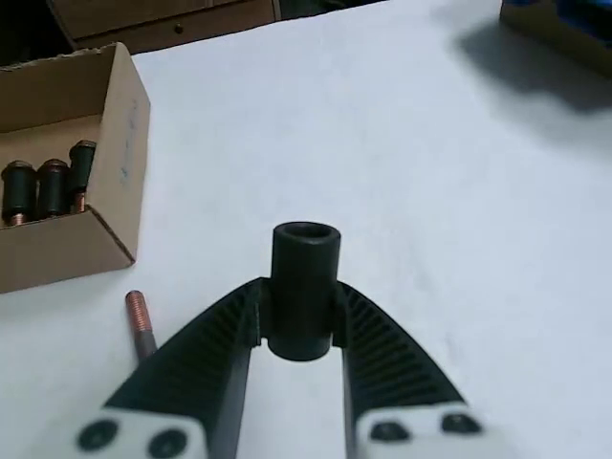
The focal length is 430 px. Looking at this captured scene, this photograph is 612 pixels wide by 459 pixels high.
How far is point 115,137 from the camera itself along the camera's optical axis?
9.99 inches

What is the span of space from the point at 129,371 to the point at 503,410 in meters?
0.173

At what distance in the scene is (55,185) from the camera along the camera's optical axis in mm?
271

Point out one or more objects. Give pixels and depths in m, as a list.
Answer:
- sleeve [304, 273]: 0.125 m

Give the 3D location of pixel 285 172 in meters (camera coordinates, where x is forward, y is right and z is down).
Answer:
(0.283, -0.019, -0.038)

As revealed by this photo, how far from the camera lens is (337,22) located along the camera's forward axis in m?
0.382

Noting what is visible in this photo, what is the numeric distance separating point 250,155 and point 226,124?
0.040 meters

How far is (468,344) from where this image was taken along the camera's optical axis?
0.203m

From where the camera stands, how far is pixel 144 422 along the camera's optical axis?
0.249 feet

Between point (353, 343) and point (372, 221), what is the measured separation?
0.504ft

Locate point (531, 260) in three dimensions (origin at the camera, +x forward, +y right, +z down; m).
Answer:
(0.226, 0.113, 0.016)

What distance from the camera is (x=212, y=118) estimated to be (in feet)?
1.067

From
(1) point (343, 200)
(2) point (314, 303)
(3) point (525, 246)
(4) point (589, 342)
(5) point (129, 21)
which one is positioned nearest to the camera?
(2) point (314, 303)

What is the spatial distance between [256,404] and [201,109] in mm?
228

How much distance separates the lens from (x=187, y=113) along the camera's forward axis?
332mm

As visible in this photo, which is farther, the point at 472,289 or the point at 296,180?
the point at 296,180

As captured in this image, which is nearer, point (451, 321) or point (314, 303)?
point (314, 303)

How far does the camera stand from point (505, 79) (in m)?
0.314
